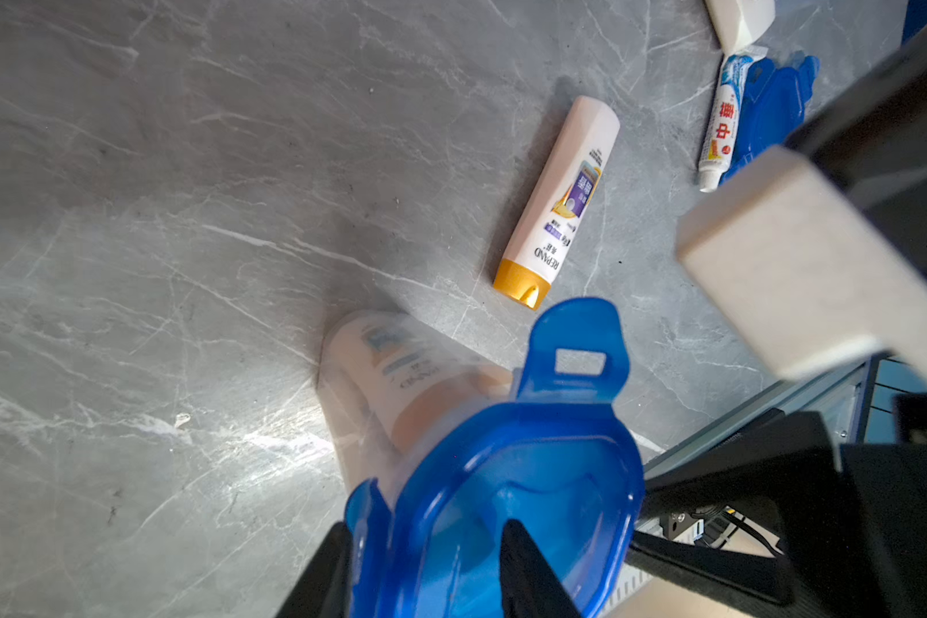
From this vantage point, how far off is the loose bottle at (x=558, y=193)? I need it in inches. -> Around 8.9 inches
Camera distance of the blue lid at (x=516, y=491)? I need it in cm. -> Around 9.8 centimeters
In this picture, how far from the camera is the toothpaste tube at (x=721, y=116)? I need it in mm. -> Around 291 millimeters
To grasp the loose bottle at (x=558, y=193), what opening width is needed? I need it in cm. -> Around 3.5 centimeters
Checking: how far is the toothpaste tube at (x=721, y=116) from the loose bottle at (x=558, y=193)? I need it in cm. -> Around 17.6 centimeters
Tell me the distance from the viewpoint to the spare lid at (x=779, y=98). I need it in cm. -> Around 31.6 centimeters
